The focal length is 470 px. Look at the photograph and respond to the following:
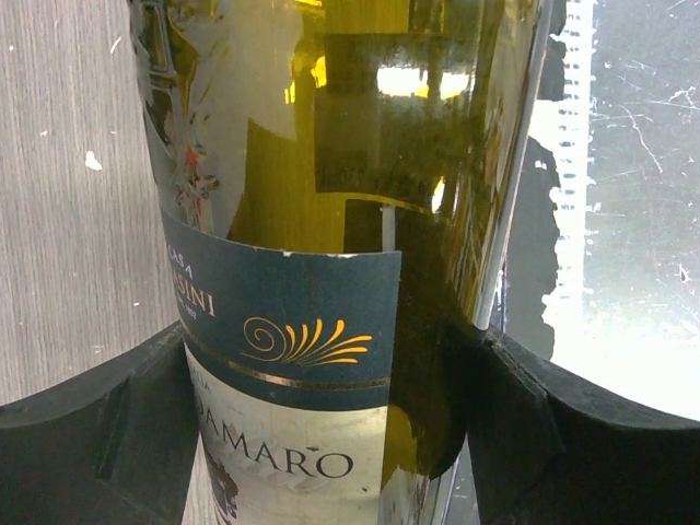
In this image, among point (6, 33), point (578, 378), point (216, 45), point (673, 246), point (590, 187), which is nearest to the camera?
point (216, 45)

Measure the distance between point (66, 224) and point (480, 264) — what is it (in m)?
0.246

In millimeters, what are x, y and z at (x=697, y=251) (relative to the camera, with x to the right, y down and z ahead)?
(275, -9, 378)

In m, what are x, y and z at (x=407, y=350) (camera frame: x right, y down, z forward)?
(0.010, 0.016, 0.085)

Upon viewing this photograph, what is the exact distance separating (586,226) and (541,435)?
30.6 centimetres

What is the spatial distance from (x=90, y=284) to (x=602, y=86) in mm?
363

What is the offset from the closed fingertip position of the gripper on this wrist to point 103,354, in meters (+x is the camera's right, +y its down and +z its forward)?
(-0.136, 0.035, 0.118)

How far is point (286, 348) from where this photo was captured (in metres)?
0.080

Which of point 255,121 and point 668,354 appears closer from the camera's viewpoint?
point 255,121

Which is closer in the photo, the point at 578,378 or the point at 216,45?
the point at 216,45

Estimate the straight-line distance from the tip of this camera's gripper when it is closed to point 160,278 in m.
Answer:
0.162

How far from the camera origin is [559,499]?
74mm

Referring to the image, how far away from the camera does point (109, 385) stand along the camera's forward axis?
85 millimetres

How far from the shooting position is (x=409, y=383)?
90 mm

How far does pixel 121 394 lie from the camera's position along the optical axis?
0.085 m

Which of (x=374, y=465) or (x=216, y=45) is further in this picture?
(x=374, y=465)

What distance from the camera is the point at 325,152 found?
0.219 ft

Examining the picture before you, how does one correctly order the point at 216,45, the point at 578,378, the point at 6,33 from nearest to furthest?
the point at 216,45 → the point at 578,378 → the point at 6,33

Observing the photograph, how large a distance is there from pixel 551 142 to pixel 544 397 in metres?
0.293

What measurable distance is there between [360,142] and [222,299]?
0.036 m

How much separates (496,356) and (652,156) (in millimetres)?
334

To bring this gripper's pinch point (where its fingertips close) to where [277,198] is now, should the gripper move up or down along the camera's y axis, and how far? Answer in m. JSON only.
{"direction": "up", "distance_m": 0.028}

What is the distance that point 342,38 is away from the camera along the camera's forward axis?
0.062 metres

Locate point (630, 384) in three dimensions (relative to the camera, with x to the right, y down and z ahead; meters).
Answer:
(0.219, 0.095, 0.371)

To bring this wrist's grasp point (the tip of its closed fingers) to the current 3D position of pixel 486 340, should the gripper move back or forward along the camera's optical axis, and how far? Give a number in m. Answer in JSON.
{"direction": "back", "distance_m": 0.034}

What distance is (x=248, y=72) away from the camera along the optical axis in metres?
0.064

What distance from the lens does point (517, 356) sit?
0.105 m
